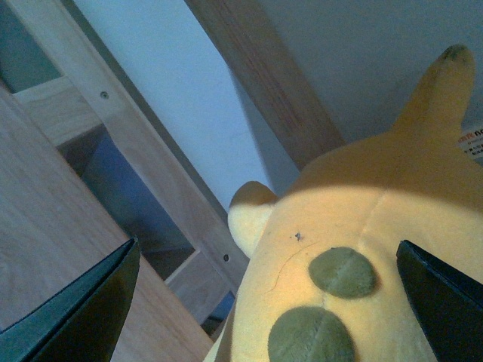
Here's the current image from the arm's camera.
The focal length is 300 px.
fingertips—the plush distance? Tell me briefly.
2.2 centimeters, roughly.
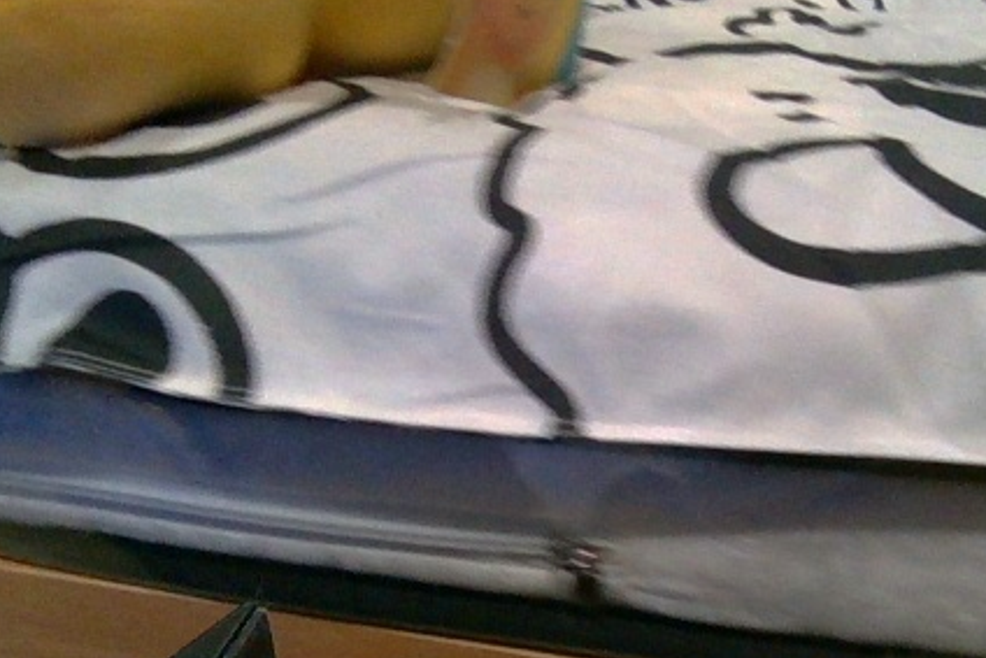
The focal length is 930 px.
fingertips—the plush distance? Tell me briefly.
22.6 centimeters, roughly.
